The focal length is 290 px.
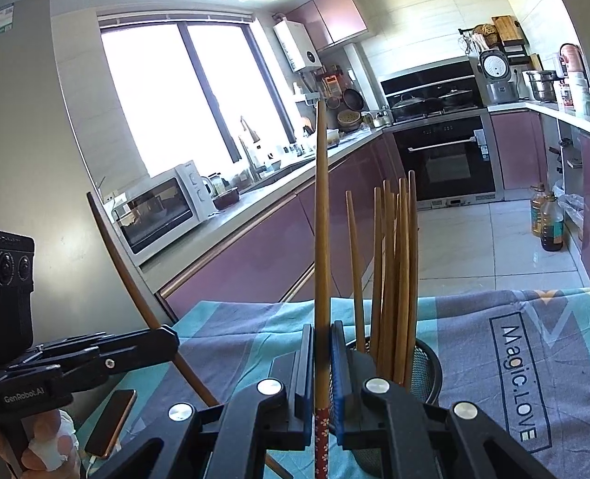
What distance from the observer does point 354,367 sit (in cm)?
8.8

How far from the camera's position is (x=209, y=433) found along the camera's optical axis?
0.063m

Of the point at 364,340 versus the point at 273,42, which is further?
the point at 273,42

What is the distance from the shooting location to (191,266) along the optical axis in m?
0.807

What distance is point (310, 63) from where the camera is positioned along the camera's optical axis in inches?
89.08

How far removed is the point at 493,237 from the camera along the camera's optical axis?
5.124 ft

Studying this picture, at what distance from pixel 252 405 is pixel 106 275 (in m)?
0.609

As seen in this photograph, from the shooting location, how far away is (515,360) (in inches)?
7.80

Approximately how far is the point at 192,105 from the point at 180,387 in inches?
68.91

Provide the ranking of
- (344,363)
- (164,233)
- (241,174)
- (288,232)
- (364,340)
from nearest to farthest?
(344,363)
(364,340)
(164,233)
(288,232)
(241,174)

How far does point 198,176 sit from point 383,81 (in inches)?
85.01

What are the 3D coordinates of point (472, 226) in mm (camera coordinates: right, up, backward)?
(1279, 117, -1788)

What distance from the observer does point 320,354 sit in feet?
0.346

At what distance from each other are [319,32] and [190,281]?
2615 mm

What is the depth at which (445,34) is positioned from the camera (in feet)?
6.054

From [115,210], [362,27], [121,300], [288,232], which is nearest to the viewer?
[121,300]

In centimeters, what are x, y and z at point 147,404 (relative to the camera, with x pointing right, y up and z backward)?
(-24.7, -25.8, -35.9)

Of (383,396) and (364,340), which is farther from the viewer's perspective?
(364,340)

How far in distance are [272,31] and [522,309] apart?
276.5cm

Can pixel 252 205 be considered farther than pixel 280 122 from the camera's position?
No

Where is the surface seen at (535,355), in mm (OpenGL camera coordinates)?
(234, -109, -187)

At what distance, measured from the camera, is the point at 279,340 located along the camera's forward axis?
0.381 m

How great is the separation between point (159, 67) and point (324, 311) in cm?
195.5
